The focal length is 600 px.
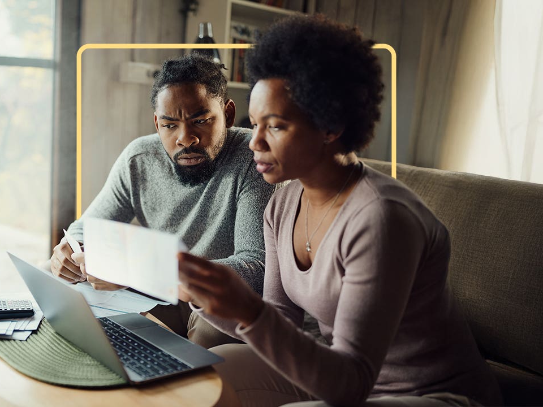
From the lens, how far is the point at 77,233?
5.27 ft

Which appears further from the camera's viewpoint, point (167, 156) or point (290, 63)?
point (167, 156)

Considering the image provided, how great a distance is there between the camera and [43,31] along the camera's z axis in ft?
7.94

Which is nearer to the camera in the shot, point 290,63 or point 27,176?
point 290,63

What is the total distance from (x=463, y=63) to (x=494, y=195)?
997 mm

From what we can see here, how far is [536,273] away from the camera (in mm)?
1344

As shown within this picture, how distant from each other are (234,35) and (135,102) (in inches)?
21.9

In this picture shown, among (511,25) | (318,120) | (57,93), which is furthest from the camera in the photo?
(57,93)

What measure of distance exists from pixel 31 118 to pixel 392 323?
2025 millimetres

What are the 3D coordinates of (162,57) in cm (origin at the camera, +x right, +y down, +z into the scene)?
(-51, -68, 277)

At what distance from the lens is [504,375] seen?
53.9 inches

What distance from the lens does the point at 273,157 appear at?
1.06 meters

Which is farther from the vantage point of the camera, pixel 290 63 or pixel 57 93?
pixel 57 93

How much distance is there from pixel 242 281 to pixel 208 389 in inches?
8.0

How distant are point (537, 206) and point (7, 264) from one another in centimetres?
206

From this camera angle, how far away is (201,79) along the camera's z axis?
1.57 m

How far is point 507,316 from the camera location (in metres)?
1.37

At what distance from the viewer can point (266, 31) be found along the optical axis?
44.7 inches

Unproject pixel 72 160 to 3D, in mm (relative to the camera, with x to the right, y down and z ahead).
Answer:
(-875, -188, 2576)

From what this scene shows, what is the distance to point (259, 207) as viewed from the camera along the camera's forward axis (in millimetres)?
1510

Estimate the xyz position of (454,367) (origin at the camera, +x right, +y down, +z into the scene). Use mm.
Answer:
(314, 283, 1044)

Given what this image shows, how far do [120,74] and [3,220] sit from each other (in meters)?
0.82

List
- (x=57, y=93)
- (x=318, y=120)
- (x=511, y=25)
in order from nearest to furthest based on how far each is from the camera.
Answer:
(x=318, y=120), (x=511, y=25), (x=57, y=93)
